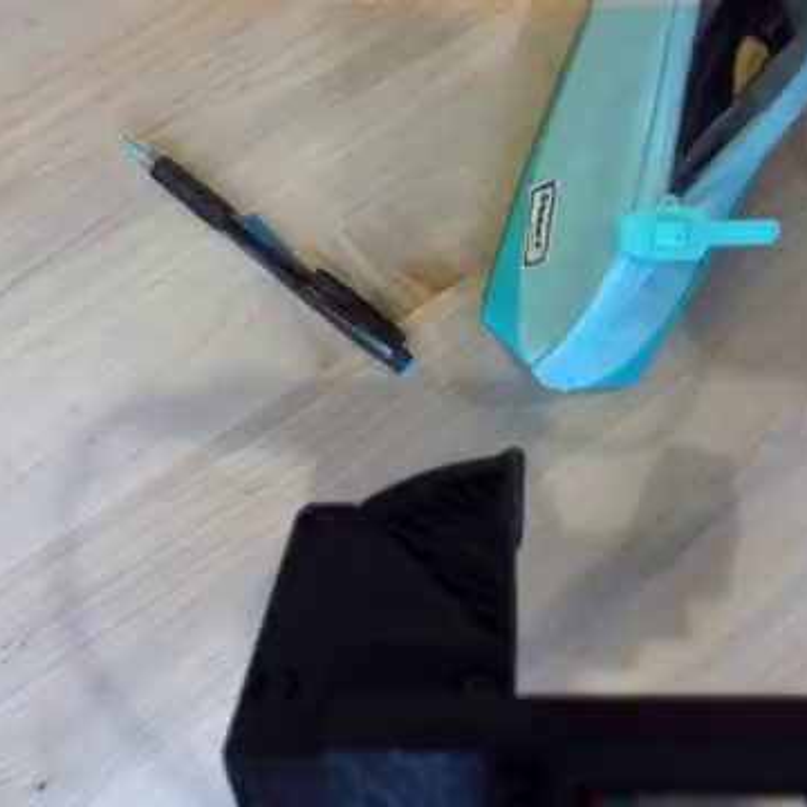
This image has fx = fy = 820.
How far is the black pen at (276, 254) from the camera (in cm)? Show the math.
Physical span ≈ 14.6 cm
Opposite edges: (132, 139), (413, 364)
Span in the image = √((413 − 132)² + (364 − 139)²) = 360 px
Distance from the camera = focal length × physical span / span in the image = 820 × 14.6 / 360 = 33.3 cm
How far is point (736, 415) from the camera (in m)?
0.38
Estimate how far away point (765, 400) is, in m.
0.39
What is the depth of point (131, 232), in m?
0.33
